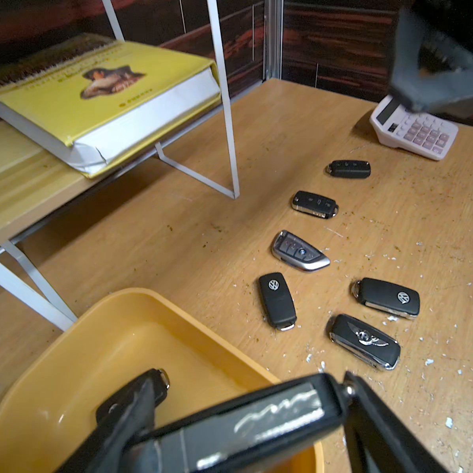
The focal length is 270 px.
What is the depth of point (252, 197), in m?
0.448
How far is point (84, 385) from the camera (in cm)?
28.5
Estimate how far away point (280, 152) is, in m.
0.522
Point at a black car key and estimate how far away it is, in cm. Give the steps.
Location: (274, 289)
Edge pixels: (264, 305), (291, 298)
Size in the image = sqrt((291 - 264)^2 + (305 - 298)^2) = 28 px
Physical size ≈ 3.3 cm
Distance from the camera = focal length * physical size / size in the image = 270 * 3.3 / 28 = 31.8 cm
